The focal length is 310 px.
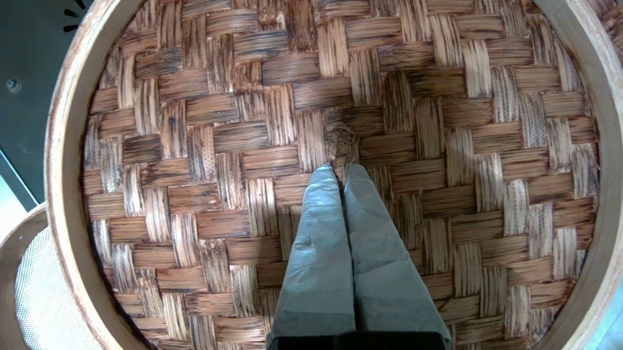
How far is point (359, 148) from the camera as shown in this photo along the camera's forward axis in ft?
0.47

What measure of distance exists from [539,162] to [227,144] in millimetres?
143

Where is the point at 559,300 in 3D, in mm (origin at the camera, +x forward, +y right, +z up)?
(150, 116, -58)

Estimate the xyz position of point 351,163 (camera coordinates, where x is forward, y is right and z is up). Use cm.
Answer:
(13.9, 1.6, 0.7)

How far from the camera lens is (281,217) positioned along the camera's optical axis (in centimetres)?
15.0

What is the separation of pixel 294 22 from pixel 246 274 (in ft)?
0.39

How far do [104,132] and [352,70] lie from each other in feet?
0.40

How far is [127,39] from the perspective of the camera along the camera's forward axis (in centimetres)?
14.8

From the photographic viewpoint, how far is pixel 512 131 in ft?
0.46

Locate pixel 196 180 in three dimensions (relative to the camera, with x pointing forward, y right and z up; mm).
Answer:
(150, -56, 0)

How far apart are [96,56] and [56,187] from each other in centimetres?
6.5

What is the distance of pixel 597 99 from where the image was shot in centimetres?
13.9

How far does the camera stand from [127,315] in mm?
161

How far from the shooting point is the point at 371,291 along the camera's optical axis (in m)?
0.08

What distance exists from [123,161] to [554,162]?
0.20m

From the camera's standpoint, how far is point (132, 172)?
0.490 ft

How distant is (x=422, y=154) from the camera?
143 millimetres

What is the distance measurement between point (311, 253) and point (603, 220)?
5.62 inches
